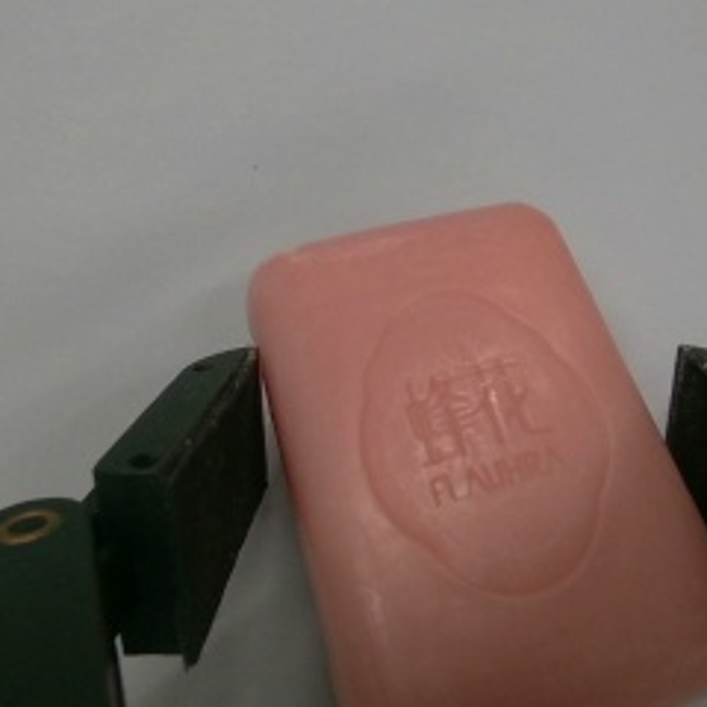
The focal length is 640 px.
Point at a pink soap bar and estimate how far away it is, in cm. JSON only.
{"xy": [519, 581], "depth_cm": 7.8}
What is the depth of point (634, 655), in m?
0.077
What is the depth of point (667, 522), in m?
0.084
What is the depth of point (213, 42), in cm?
15.8
